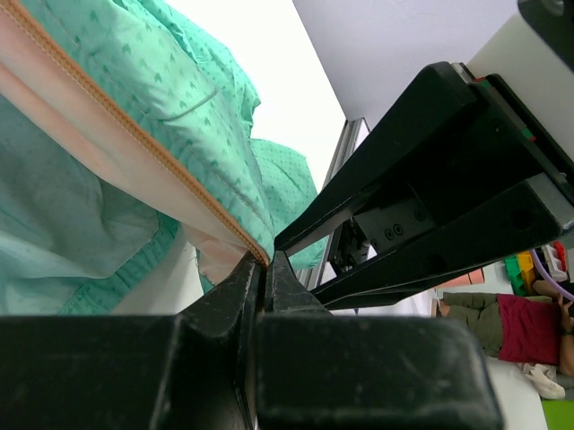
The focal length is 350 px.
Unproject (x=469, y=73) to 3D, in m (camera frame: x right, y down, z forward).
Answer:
(0.073, -0.056, 0.135)

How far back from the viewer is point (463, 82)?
126mm

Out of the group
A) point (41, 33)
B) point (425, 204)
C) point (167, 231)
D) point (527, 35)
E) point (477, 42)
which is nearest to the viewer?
point (41, 33)

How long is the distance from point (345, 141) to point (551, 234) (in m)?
0.54

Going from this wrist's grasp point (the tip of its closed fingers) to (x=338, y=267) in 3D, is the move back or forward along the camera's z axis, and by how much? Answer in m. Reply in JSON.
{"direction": "forward", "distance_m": 0.307}

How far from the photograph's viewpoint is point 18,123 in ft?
0.51

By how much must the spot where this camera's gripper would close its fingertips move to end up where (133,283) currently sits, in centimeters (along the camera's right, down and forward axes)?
(-7.8, 2.0, 4.8)

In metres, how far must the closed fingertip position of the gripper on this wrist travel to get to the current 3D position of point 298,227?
0.02

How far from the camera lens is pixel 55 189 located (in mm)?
169

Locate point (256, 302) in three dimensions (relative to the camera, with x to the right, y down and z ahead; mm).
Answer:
(-6, 22, 91)

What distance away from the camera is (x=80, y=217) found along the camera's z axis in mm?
176

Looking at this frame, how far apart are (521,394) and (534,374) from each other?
0.15m

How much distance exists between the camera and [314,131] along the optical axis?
0.50 meters

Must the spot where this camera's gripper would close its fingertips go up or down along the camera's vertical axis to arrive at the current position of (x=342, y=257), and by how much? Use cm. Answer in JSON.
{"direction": "down", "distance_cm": 3.6}

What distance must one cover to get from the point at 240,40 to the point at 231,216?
0.33m

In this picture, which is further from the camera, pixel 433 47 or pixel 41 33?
pixel 433 47

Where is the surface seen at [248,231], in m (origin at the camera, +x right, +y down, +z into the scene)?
(-0.011, 0.005, 0.122)

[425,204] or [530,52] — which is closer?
[530,52]

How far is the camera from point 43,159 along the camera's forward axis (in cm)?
16.5

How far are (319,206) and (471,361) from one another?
12.3 centimetres

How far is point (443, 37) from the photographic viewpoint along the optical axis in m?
0.58

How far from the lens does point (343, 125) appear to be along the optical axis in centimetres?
65.6

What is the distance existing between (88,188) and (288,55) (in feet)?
1.26

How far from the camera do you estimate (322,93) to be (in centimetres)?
56.4

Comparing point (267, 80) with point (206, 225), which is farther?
point (267, 80)

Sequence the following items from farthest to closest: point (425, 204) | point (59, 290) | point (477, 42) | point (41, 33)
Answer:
point (477, 42) > point (59, 290) > point (425, 204) > point (41, 33)

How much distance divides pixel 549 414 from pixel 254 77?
2759mm
